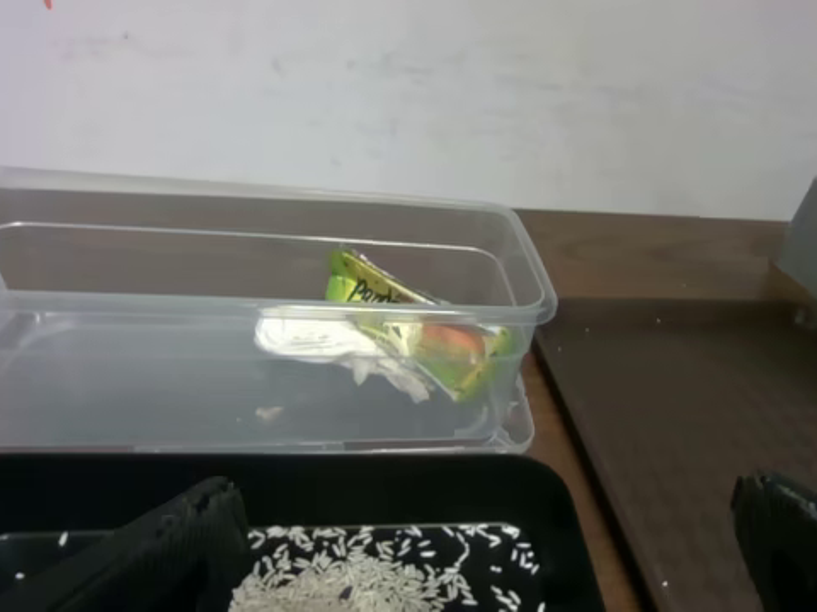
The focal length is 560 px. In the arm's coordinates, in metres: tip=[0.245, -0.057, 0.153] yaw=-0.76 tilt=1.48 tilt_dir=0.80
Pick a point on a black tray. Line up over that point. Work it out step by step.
Black tray: at (14, 498)
Spot straight below the gripper: below the picture
Gap right in the picture ≈ -0.178 m
Gap up in the picture ≈ 0.090 m
Picture right, in the arm's axes = (cos(yaw), sin(yaw)) = (cos(-0.76), sin(-0.76)) = (0.725, -0.689)
Picture up, in the arm's axes = (-sin(yaw), cos(yaw)) = (0.689, 0.725)
Move = gap right × picture right + gap up × picture up = -0.178 × (0.725, -0.689) + 0.090 × (0.689, 0.725) = (-0.067, 0.188) m
New position = tip + move = (0.245, -0.057) + (-0.067, 0.188) = (0.178, 0.131) m
Length of the move = √((-0.067)² + 0.188²) = 0.200 m
Lined up to begin with (within 0.02 m)? 0.200 ≥ 0.02, so no
